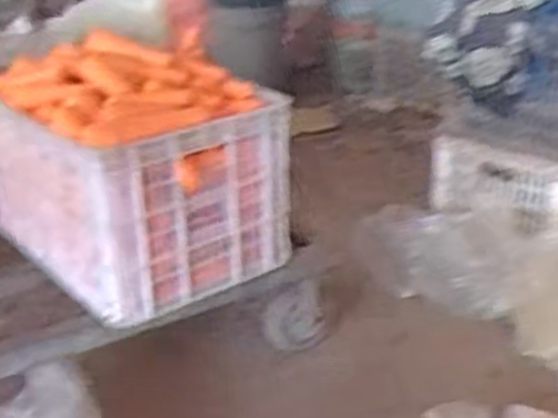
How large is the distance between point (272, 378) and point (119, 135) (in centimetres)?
56.4

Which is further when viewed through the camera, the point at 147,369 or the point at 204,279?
the point at 147,369

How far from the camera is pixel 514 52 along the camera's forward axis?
4.735 feet

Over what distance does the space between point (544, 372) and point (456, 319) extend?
18.5 centimetres

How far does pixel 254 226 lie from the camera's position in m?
1.244

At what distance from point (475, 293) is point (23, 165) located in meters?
0.852

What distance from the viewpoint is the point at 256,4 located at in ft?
9.161

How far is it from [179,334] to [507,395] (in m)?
0.590

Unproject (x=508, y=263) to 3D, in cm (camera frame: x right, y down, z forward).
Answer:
(42.3, 10.1, 146.0)

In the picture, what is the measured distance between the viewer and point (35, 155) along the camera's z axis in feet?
3.873

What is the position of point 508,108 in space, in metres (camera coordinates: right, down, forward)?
(0.452, -0.197, 1.562)

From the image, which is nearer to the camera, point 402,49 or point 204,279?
point 204,279

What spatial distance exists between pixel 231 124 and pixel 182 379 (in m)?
0.509

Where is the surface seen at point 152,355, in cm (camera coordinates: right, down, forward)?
(-23.3, 27.0, 143.8)

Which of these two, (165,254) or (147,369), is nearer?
(165,254)

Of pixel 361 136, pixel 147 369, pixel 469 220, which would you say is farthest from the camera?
pixel 361 136

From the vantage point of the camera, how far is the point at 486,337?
1.457 m

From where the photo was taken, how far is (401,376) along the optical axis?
1.443 m

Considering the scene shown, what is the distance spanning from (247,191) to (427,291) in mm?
549

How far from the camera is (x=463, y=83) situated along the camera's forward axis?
61.38 inches

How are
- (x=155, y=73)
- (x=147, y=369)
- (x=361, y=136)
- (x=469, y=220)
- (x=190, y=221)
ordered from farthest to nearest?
(x=361, y=136), (x=469, y=220), (x=147, y=369), (x=155, y=73), (x=190, y=221)

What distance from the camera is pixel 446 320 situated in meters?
1.493

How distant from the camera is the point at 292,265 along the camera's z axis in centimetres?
136.7
